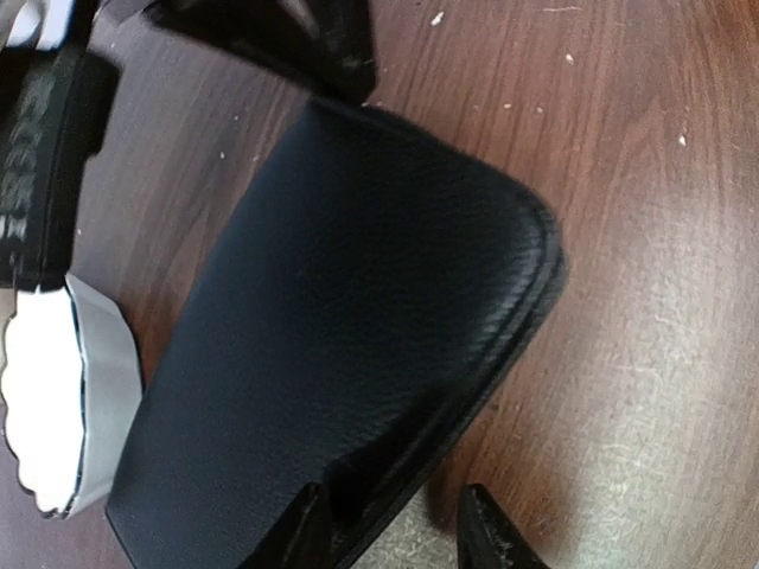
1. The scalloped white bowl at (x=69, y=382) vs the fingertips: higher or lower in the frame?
higher
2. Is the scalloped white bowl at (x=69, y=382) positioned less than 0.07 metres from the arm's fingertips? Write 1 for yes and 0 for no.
0
